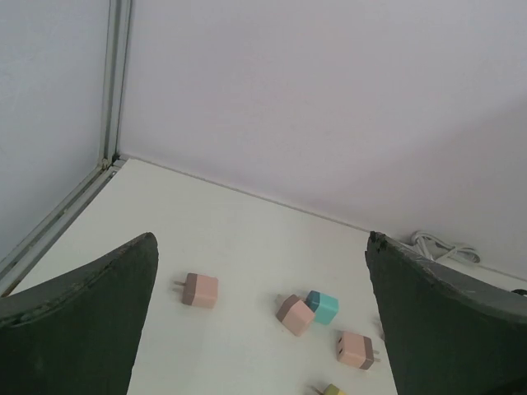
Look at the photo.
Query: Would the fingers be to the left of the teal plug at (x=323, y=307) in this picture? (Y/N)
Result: Y
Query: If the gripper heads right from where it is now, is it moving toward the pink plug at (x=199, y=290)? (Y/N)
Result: N
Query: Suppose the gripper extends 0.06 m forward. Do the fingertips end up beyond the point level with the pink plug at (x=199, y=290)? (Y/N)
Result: N
